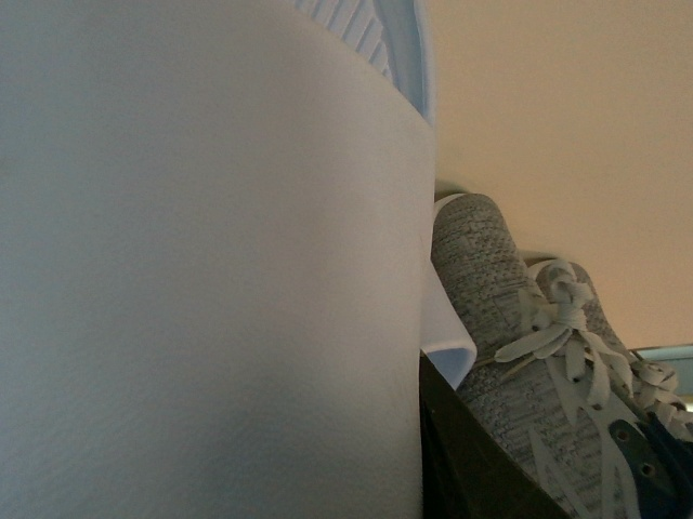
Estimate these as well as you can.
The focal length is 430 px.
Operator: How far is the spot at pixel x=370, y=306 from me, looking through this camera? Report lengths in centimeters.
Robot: Approximately 7.0 centimeters
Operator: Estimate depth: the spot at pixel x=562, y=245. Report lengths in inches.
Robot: Approximately 12.7 inches
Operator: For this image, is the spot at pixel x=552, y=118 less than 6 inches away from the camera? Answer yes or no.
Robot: No
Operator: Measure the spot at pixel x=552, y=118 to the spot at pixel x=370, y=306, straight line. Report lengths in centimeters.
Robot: Approximately 20.8 centimeters
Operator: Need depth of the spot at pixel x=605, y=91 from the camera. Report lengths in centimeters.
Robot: Approximately 21.2 centimeters
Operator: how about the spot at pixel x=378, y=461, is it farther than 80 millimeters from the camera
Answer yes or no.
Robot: No
